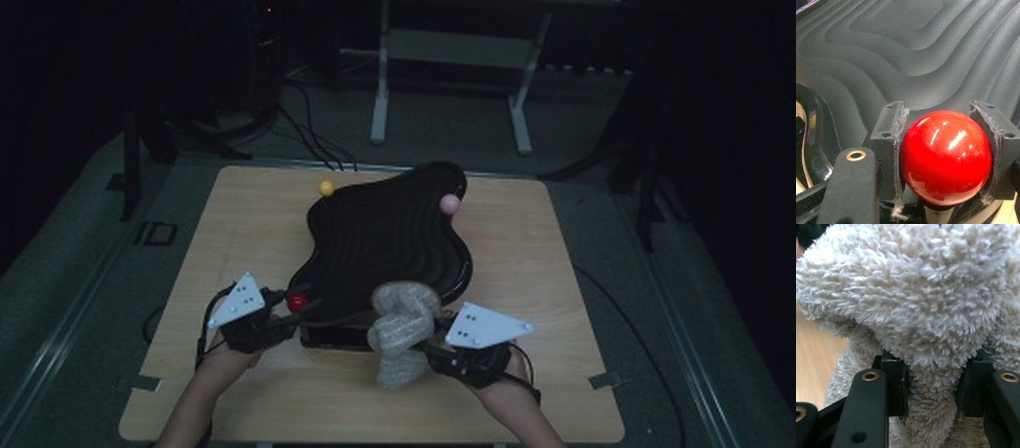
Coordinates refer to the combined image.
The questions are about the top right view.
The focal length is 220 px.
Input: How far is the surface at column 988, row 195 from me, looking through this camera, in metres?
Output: 0.081m
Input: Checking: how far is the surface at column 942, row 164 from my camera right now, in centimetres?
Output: 7.4cm
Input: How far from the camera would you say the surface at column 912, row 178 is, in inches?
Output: 3.1in
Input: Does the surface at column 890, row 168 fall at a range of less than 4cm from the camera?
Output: nope
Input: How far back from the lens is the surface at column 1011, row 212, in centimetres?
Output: 20.9cm
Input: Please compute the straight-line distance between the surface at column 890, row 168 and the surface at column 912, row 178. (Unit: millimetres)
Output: 9mm
